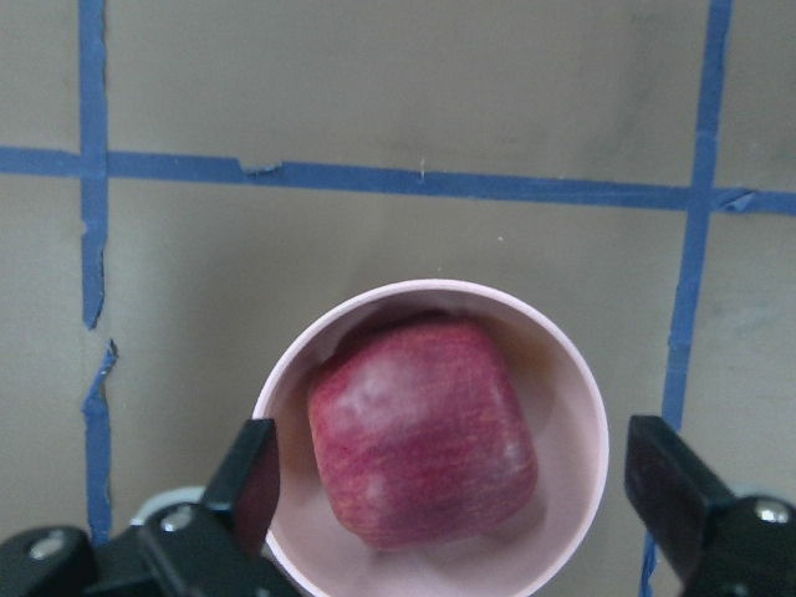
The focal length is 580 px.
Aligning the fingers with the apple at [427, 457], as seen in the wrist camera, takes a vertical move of 0.014 m down.
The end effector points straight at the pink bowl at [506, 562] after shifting 0.023 m to the right and 0.067 m down.
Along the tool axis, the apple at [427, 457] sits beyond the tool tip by 0.015 m.
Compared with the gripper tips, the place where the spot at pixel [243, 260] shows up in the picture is higher.
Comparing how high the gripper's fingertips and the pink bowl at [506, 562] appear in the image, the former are higher.
